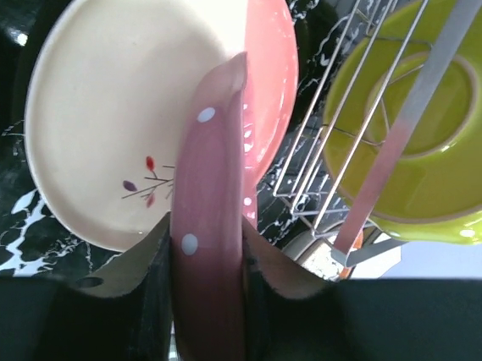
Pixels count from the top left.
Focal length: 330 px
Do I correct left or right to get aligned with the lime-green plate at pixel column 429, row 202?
Right.
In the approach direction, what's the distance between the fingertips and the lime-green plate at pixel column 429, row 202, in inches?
1.8 inches.
